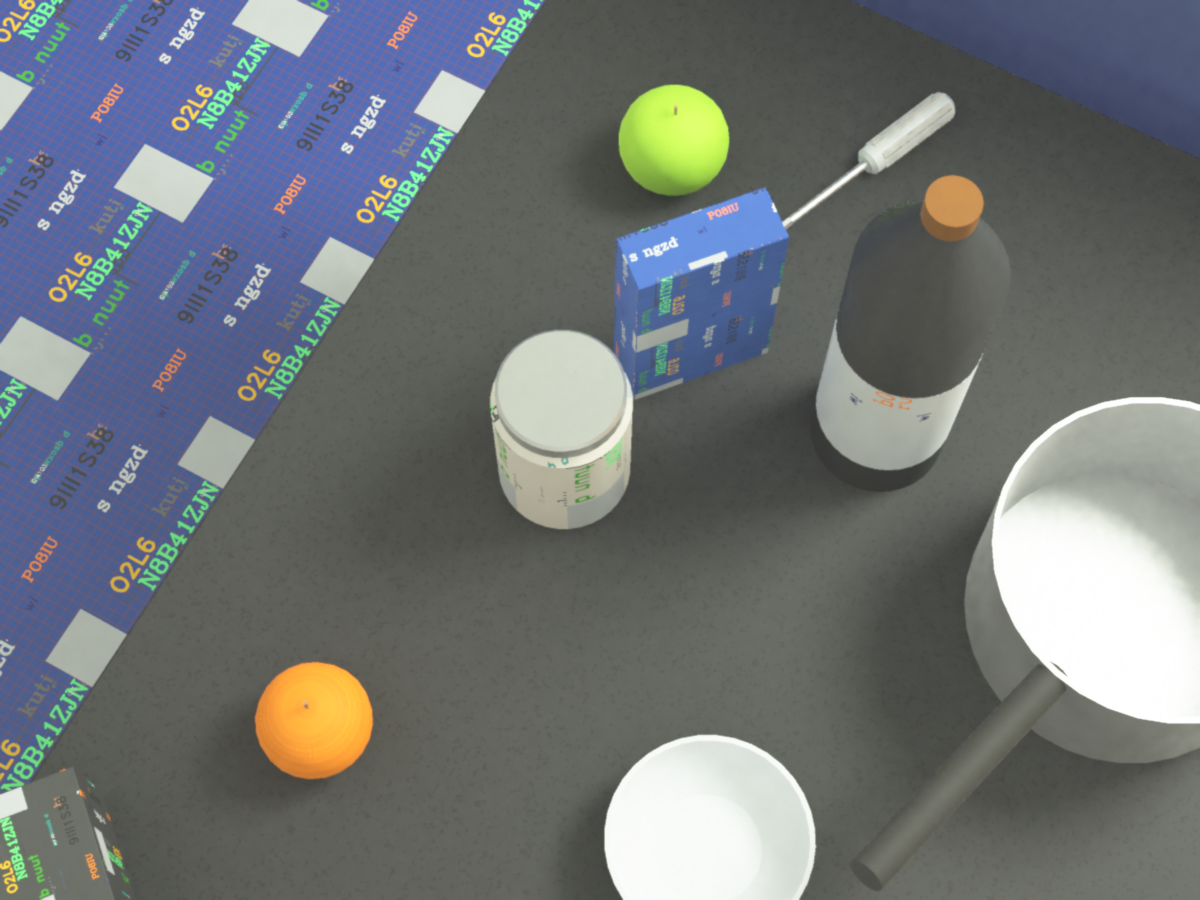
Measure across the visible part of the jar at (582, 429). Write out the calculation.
Physical size ≈ 8.2 cm
Endpoints: (493, 429), (631, 429)
Size in the image = 631 - 493 = 138 px
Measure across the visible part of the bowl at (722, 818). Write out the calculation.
Physical size ≈ 12.1 cm
Endpoints: (607, 818), (811, 818)
Size in the image = 811 - 607 = 204 px
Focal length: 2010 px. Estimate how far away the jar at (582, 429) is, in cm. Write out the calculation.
Distance = focal length * physical size / size in the image = 2010 * 8.2 / 138 = 119.4 cm
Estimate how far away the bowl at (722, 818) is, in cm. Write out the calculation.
Distance = focal length * physical size / size in the image = 2010 * 12.1 / 204 = 119.2 cm
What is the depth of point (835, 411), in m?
1.239
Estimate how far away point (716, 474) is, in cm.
131.5
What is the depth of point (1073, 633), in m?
1.271
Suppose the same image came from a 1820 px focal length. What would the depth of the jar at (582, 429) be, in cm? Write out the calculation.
Distance = focal length * physical size / size in the image = 1820 * 8.2 / 138 = 108.1 cm
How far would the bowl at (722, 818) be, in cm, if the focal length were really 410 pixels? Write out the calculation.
Distance = focal length * physical size / size in the image = 410 * 12.1 / 204 = 24.3 cm
